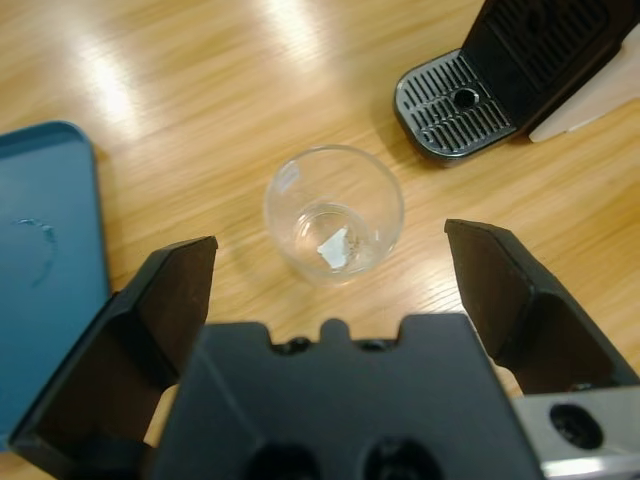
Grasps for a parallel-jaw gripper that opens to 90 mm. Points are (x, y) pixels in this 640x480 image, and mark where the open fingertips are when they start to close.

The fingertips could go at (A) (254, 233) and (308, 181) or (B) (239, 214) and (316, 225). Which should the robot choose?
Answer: B

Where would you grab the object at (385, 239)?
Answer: [[361, 225], [364, 141]]

